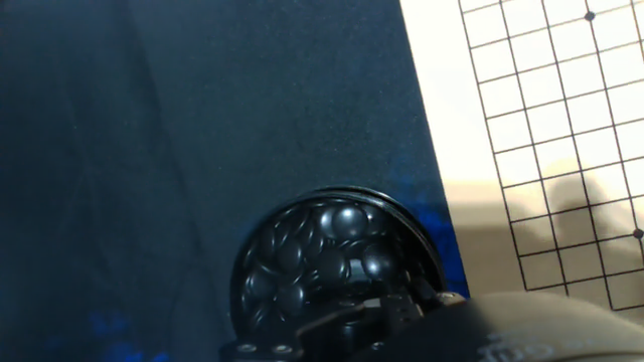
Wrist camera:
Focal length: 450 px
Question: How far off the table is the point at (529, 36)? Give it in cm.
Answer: 0.0

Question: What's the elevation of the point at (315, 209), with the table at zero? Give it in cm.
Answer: 3.9

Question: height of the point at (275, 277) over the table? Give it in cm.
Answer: 4.2

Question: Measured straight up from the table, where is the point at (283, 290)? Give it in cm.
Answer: 4.1

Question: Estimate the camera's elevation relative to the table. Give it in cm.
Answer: 30.5

